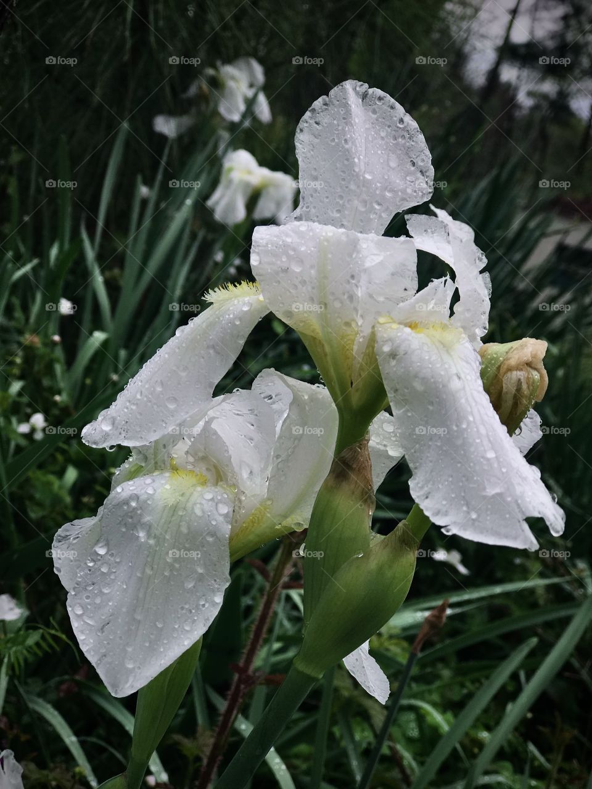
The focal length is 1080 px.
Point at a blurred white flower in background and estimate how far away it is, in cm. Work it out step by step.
Pixel: (227, 95)
Endpoints: (152, 127), (264, 76)
Apparent size = sqrt((264 - 152)**2 + (127 - 76)**2) = 123 px
Actual size ~ 10.8 cm
Distance from the camera = focal length * actual size / apparent size = 1080 * 10.8 / 123 = 94.8 cm
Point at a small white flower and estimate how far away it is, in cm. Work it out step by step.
Pixel: (248, 186)
Endpoints: (216, 186), (293, 195)
Apparent size = sqrt((293 - 216)**2 + (195 - 186)**2) = 78 px
Actual size ~ 6.1 cm
Distance from the camera = focal length * actual size / apparent size = 1080 * 6.1 / 78 = 84.5 cm
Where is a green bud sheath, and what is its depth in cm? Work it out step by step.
Pixel: (338, 523)
Endpoints: (304, 626), (365, 439)
Apparent size = sqrt((365 - 304)**2 + (626 - 439)**2) = 197 px
Actual size ~ 5.2 cm
Distance from the camera = focal length * actual size / apparent size = 1080 * 5.2 / 197 = 28.5 cm
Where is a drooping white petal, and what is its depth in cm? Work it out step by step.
Pixel: (459, 440)
Endpoints: (392, 323), (517, 546)
Apparent size = sqrt((517 - 392)**2 + (546 - 323)**2) = 256 px
Actual size ~ 6.4 cm
Distance from the camera = focal length * actual size / apparent size = 1080 * 6.4 / 256 = 27.0 cm
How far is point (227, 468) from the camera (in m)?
0.30
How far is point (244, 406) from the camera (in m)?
0.31
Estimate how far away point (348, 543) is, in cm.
28.6
